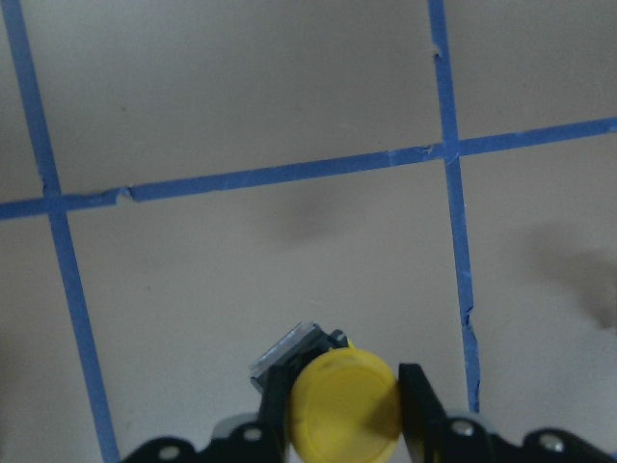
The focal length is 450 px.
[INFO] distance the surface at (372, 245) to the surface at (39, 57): 222 mm.
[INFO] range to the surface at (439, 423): 116 mm.
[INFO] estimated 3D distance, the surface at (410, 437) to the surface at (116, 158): 216 mm.
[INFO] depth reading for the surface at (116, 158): 261 mm.
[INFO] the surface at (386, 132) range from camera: 277 mm.
